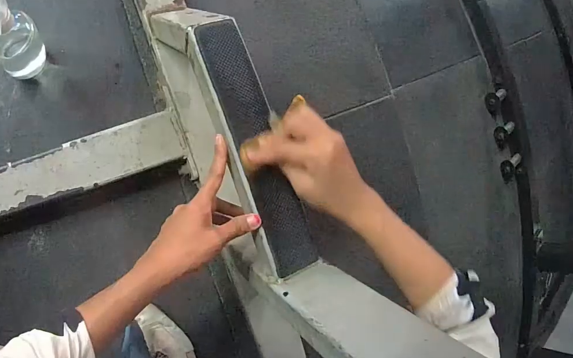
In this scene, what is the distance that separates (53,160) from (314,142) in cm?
35.3

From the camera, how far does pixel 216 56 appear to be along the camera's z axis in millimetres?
365

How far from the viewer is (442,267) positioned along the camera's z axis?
0.364 m

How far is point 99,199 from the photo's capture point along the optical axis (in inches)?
18.33

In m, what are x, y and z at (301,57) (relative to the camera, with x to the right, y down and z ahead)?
(0.034, -0.225, 0.647)

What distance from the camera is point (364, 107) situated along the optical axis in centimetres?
72.1

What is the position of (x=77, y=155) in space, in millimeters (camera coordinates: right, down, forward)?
(-286, -28, 431)

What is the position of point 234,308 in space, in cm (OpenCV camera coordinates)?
(-7.8, 21.9, 57.4)

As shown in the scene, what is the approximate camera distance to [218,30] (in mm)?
367

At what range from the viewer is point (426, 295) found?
365 millimetres

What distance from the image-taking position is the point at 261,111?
0.384 meters

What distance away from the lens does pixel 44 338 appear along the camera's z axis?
227 millimetres

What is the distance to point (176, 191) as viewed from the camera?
52.9 centimetres
